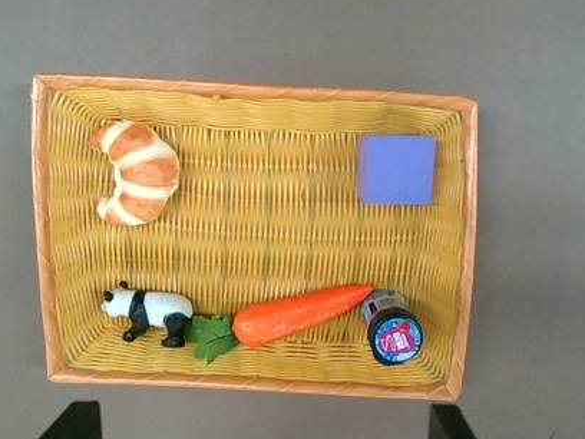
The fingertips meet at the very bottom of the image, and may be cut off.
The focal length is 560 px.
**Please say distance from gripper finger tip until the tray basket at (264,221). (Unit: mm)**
Looks like 407 millimetres.

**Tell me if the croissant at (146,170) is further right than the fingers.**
No

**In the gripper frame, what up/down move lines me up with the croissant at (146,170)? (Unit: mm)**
For the arm to point straight at the croissant at (146,170), its up/down shift in the gripper's own frame is 84 millimetres up.

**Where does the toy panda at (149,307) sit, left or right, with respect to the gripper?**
Easy: left.

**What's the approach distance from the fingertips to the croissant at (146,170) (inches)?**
That'd be 13.7 inches.

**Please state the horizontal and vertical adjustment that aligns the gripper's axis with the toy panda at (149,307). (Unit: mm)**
Move the gripper 138 millimetres left and 51 millimetres down.

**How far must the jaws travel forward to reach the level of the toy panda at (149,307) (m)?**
Still 0.380 metres.

